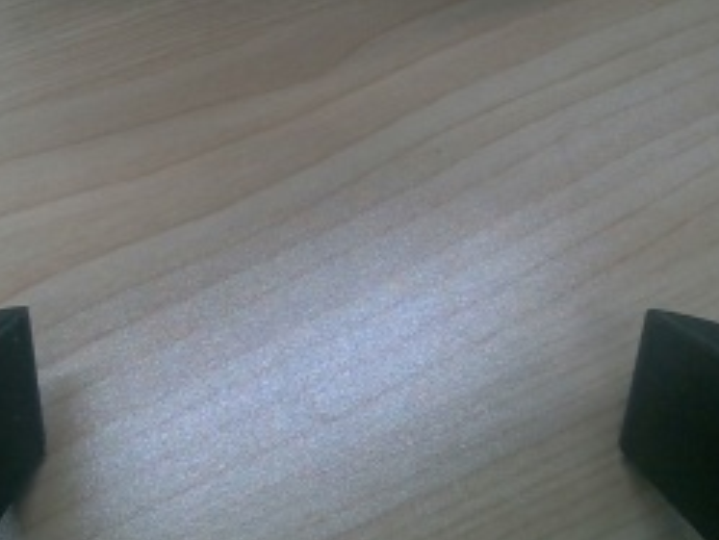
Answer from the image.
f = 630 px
Pixel [137, 281] is how far from the camera?
1) 9 cm 2) 25 cm 3) 15 cm
Answer:
3
Checking: how far is pixel [616, 339] from my camera right now?
1) 15 cm 2) 8 cm
Answer:
1
how far away is pixel [194, 108] from the camera in this shot
1) 81 cm 2) 37 cm 3) 17 cm 4) 175 cm
Answer:
3
Pixel [668, 148] is how far from the camera?
1) 126 cm 2) 35 cm 3) 18 cm 4) 66 cm
Answer:
3
Please report the distance between the lens and pixel [174, 295].
1) 8 cm 2) 25 cm 3) 15 cm
Answer:
3
the depth at pixel [437, 388]?
1) 51 cm 2) 14 cm 3) 27 cm
Answer:
2
